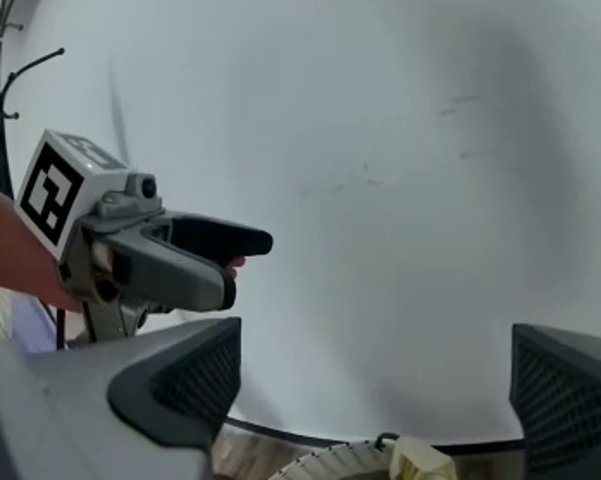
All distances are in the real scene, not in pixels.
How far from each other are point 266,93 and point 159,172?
42.7cm

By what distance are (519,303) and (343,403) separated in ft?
1.87

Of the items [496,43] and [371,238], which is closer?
[496,43]

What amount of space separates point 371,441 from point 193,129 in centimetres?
104.9

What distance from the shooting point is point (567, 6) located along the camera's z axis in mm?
164

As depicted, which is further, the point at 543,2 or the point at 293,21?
the point at 293,21

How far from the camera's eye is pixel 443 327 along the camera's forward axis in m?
0.49

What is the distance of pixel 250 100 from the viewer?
0.51 meters

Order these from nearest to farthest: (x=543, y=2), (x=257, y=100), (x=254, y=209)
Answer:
(x=543, y=2)
(x=257, y=100)
(x=254, y=209)

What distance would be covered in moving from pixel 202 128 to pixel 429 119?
0.51 m

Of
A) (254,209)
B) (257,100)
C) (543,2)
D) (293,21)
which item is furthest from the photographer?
(254,209)

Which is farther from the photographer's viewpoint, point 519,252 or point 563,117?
point 519,252

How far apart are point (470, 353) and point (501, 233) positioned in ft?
0.96

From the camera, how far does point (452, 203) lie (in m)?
0.39

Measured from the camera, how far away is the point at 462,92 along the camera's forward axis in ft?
1.03

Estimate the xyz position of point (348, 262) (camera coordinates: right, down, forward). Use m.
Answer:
(0.097, 0.047, 0.532)

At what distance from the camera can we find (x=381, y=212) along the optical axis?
18.10 inches

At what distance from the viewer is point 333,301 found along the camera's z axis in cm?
58.9

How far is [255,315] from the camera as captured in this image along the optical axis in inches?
28.89

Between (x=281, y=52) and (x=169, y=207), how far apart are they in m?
0.53

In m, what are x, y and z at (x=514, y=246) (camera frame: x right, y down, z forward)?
(0.371, 0.024, 0.362)

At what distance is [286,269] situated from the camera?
617 mm

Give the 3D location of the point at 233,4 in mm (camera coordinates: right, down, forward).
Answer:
(-181, -501, 447)
